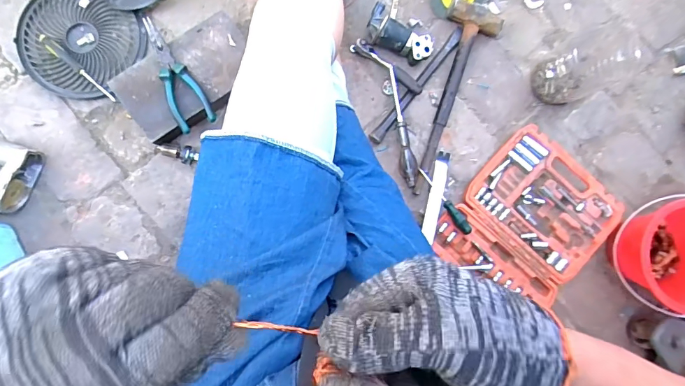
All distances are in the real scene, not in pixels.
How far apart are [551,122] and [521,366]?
2.252 ft

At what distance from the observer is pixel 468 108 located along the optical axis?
0.754 meters

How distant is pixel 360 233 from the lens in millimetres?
452

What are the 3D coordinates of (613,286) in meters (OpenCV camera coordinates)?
(0.486, 0.168, 0.738)

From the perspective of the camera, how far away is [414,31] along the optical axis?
28.33 inches

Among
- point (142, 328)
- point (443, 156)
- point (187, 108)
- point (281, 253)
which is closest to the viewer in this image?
point (142, 328)

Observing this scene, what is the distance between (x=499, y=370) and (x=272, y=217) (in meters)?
0.257

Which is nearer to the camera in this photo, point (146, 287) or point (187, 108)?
point (146, 287)

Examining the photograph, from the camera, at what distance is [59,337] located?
153 millimetres

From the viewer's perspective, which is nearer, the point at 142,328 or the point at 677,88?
the point at 142,328

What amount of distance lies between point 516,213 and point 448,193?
0.126 meters

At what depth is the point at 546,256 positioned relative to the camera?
28.85 inches

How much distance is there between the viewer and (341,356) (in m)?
0.185

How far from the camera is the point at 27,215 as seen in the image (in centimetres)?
68.9

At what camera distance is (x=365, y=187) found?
1.582 ft

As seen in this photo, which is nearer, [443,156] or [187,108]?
[187,108]

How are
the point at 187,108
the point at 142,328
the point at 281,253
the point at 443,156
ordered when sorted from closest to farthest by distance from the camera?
the point at 142,328
the point at 281,253
the point at 187,108
the point at 443,156

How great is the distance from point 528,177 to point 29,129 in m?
0.863

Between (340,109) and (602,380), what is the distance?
406 mm

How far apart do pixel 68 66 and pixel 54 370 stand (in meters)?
0.697

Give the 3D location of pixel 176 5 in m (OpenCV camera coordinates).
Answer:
(-0.291, -0.327, 0.719)

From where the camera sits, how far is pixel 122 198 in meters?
0.704

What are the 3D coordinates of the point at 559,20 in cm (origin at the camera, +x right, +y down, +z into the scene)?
(40.1, -31.8, 75.9)
